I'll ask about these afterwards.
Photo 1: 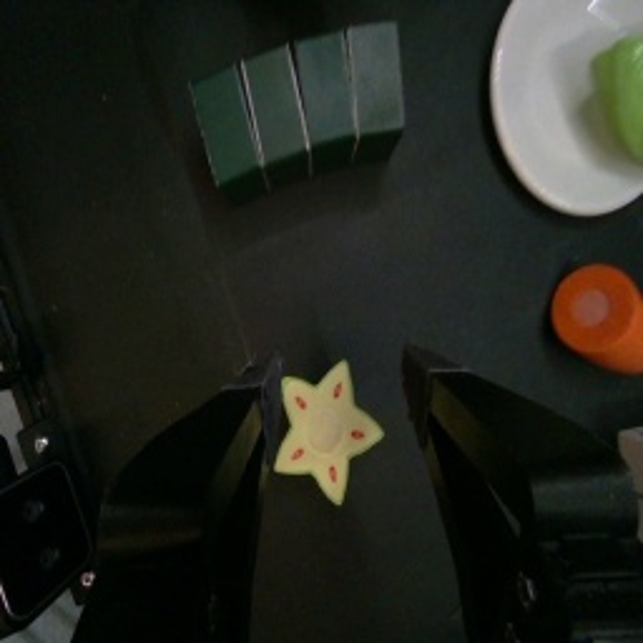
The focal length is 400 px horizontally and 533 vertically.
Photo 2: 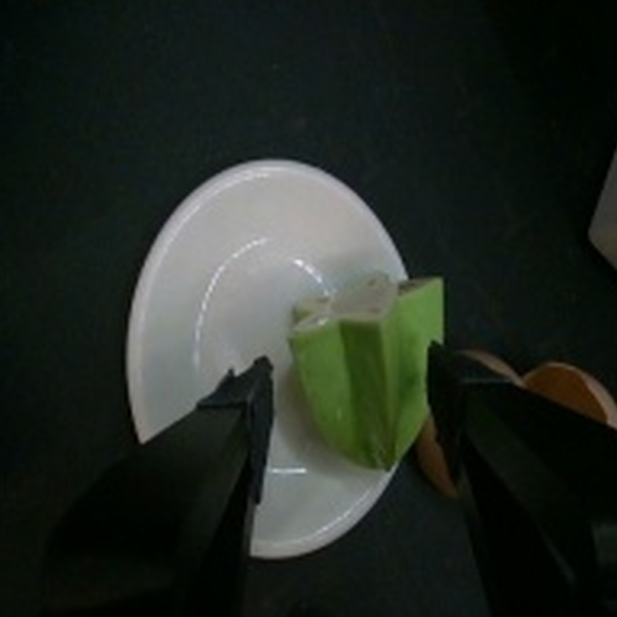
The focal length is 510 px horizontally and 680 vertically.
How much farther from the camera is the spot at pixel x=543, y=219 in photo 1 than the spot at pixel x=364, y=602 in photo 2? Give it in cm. 3.8
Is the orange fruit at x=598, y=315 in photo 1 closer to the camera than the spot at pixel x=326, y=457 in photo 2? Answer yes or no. no
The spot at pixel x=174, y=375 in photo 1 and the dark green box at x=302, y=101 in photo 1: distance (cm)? 12.6
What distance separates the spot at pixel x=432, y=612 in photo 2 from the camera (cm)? 18.5
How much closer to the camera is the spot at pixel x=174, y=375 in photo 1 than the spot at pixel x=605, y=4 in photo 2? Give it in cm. 4.1
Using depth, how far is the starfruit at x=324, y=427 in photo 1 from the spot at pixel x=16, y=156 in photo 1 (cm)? 20.3
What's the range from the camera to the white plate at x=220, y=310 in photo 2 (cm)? 16.4
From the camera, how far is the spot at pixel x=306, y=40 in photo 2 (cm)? 19.3
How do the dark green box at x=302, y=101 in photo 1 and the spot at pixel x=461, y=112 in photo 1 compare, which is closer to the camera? dark green box at x=302, y=101 in photo 1
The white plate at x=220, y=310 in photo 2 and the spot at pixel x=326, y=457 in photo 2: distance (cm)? 5.1
